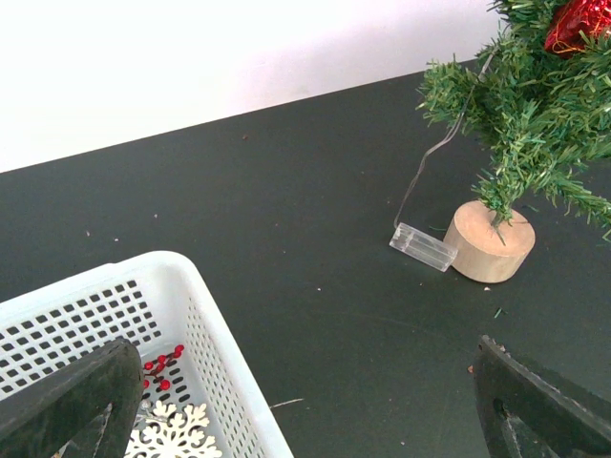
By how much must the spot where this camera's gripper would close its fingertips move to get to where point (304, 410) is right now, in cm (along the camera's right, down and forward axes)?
(-0.3, 13.5, 25.3)

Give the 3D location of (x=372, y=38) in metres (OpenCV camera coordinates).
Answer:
(0.123, -0.363, 0.697)

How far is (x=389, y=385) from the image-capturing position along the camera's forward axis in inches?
14.50

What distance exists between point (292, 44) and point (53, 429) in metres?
0.665

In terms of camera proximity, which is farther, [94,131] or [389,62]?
[389,62]

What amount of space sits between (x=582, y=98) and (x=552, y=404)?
30.3 cm

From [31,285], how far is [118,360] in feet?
1.443

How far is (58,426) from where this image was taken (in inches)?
2.55

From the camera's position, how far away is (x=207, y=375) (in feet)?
1.068

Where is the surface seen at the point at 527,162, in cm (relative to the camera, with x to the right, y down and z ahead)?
(19.6, -6.1, 32.9)

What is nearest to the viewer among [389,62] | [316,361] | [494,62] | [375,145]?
[494,62]

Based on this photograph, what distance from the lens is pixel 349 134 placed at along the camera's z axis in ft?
2.118

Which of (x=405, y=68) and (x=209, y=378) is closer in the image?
(x=209, y=378)

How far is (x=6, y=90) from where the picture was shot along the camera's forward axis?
483mm

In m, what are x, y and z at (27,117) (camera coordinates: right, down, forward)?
(-0.391, -0.159, 0.515)

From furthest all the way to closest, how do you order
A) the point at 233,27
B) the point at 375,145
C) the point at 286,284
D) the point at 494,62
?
the point at 375,145 → the point at 233,27 → the point at 286,284 → the point at 494,62

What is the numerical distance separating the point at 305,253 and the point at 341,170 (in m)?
0.173

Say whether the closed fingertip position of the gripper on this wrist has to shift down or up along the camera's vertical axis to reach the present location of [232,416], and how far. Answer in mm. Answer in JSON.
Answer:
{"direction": "down", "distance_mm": 111}

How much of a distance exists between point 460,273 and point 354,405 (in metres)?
0.214

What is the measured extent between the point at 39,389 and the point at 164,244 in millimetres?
428

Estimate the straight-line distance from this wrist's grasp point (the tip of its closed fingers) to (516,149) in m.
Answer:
0.259

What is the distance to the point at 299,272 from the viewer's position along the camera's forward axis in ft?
1.486

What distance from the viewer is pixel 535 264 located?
475mm

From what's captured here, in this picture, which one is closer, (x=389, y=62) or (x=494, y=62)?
(x=494, y=62)

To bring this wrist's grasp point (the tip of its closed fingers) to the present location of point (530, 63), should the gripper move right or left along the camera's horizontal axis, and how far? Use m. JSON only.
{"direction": "right", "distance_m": 0.168}

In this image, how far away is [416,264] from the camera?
467 mm

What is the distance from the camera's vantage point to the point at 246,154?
0.599m
